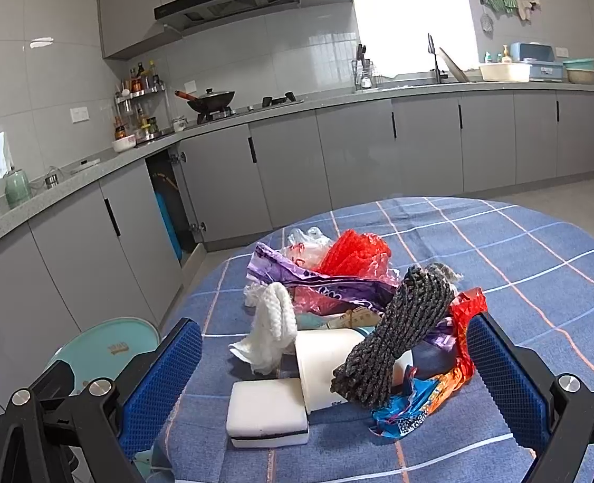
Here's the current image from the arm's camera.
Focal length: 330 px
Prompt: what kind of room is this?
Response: It's a kitchen with grey cabinets along the walls.

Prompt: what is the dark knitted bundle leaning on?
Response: the white cup

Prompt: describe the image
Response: A gripper faces a pile of crumpled wrappers, plastic bags, a white cup, a white block and a dark knitted bundle on a blue checked cloth, with cabinets and a counter behind.

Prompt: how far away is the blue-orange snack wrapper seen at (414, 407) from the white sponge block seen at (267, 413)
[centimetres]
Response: 10.6 cm

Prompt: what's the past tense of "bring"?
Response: The past tense of "bring" is "brought".

